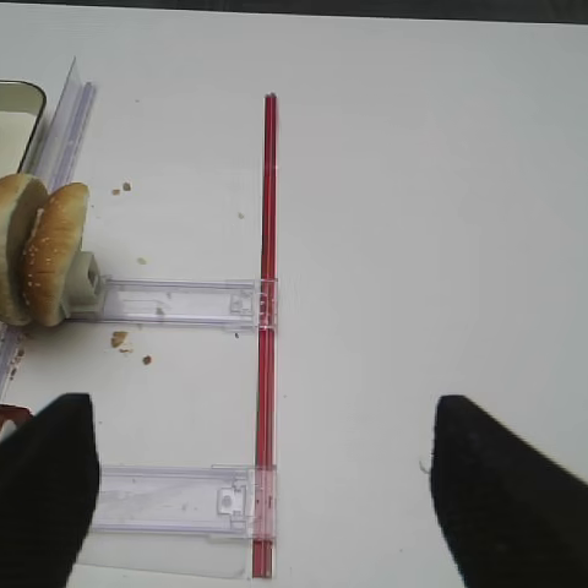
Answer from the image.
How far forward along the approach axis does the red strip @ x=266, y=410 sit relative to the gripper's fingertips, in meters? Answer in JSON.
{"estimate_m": 0.206}
